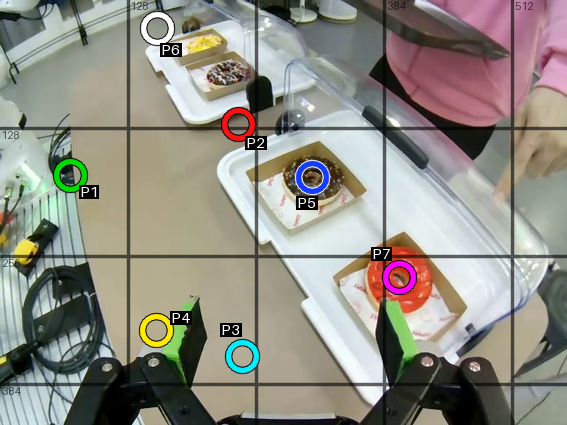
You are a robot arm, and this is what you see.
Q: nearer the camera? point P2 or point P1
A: Point P2
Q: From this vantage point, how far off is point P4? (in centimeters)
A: 39.4 cm
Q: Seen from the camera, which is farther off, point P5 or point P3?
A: Point P5
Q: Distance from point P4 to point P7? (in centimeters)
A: 33.8 cm
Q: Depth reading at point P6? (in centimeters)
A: 281.4 cm
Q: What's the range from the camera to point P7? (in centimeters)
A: 41.7 cm
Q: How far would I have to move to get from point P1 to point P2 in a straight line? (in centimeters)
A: 50.0 cm
